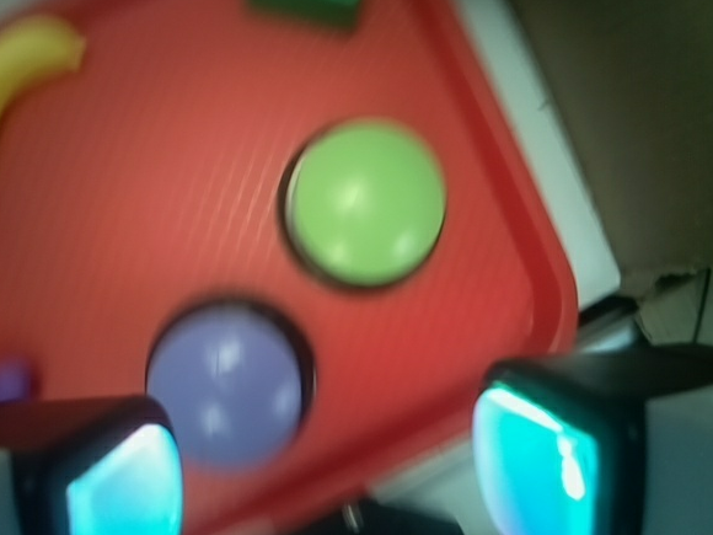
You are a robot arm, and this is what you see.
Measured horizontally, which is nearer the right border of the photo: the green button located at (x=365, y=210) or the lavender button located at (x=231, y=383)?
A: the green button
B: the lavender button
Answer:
A
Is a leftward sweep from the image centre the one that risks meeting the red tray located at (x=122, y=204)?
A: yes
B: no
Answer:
A
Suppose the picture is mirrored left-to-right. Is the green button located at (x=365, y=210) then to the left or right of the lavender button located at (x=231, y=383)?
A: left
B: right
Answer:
A
